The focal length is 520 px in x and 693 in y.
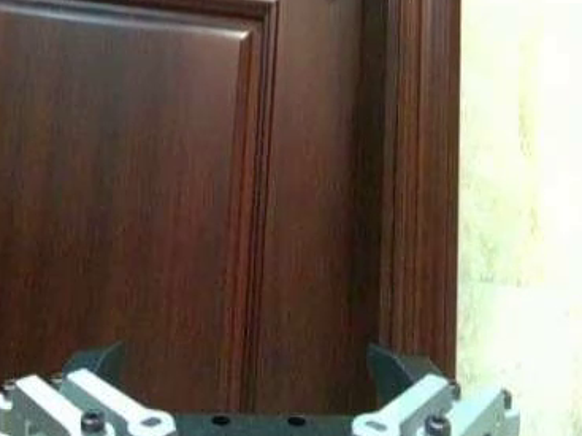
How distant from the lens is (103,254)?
0.63 meters

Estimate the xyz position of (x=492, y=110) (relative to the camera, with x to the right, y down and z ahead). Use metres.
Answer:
(0.226, -0.093, 0.620)

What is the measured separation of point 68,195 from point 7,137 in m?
0.10

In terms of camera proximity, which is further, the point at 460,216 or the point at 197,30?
the point at 197,30

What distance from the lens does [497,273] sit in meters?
0.60

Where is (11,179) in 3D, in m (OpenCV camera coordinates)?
(-0.355, -0.036, 0.616)

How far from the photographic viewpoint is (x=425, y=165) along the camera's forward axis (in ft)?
1.90

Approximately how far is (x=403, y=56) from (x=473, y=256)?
0.18 meters

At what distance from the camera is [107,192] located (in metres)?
0.64

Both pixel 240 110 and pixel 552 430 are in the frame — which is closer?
pixel 552 430

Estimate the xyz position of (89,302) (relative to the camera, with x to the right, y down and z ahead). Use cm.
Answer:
(-25.1, 7.9, 62.3)

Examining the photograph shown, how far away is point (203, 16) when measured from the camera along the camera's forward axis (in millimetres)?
674

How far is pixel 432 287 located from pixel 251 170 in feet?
0.80

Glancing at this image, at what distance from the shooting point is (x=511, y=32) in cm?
63.3

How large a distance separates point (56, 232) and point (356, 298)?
0.38 meters

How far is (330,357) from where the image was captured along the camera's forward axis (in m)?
0.66

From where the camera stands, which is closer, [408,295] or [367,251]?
[408,295]

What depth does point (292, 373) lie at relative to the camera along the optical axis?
655 millimetres

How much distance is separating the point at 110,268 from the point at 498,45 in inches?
19.93

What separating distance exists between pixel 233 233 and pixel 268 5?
235 millimetres

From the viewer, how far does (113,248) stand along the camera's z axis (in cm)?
63.2
